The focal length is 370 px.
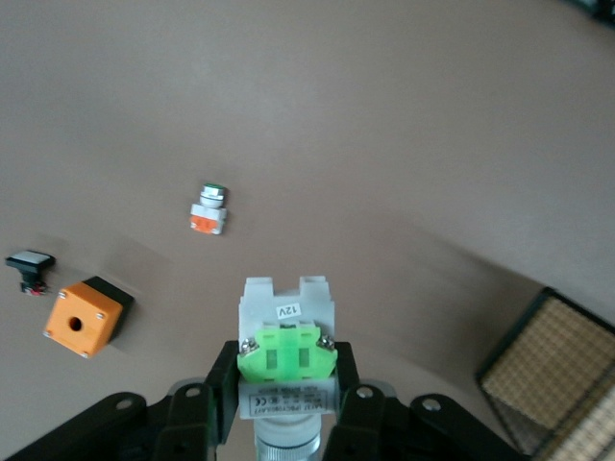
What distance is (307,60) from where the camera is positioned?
0.461 metres

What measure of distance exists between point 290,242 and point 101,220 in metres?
0.276

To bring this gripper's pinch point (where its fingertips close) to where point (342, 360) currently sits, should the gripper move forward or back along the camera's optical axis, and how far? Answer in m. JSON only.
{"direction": "back", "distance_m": 0.022}

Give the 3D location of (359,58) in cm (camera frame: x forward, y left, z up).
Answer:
(45.3, -6.0, 21.6)

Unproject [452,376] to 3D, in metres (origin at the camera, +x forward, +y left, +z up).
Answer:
(0.514, -0.196, -0.198)

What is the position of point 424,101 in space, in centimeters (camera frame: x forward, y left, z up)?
(45.4, -13.9, 16.3)

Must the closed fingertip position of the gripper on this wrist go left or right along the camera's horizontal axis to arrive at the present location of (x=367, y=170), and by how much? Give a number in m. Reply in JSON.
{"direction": "right", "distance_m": 0.083}

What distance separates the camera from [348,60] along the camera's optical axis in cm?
45.5

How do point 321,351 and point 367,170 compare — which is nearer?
point 321,351

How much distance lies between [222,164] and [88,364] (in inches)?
15.14

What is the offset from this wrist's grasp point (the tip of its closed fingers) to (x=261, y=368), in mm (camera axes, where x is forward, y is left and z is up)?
(-24, 8, 12)

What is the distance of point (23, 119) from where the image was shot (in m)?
0.516

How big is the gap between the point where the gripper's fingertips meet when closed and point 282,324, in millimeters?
33

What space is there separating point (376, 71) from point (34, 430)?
0.769 m

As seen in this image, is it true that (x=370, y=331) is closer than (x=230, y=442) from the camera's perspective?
Yes

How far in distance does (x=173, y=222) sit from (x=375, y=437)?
1.574 feet

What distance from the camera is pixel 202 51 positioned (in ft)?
1.550

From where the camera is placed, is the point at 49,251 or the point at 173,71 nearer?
the point at 173,71

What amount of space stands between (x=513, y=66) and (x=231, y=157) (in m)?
0.363

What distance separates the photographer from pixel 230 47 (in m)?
0.468

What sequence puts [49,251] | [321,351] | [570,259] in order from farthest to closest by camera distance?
1. [49,251]
2. [570,259]
3. [321,351]

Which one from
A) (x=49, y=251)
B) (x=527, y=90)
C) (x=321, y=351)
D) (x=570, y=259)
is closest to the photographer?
(x=321, y=351)

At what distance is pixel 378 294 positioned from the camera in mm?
504

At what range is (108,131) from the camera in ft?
1.657

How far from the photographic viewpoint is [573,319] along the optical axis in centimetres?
43.6

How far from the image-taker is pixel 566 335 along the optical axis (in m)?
0.434
